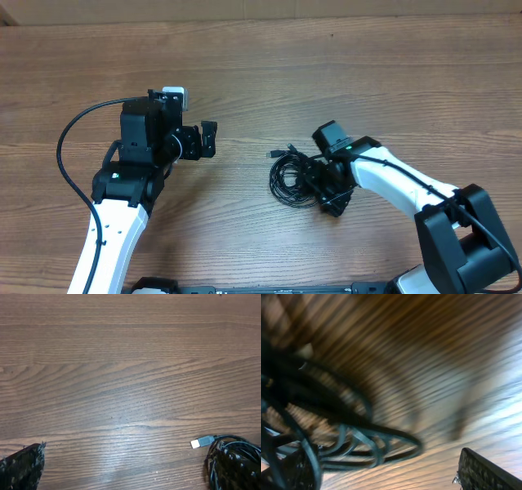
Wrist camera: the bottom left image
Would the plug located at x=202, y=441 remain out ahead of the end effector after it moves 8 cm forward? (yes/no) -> Yes
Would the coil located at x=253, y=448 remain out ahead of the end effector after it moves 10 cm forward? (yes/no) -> Yes
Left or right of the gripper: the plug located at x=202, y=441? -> Right, that's it.
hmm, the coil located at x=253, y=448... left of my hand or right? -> Easy: right.
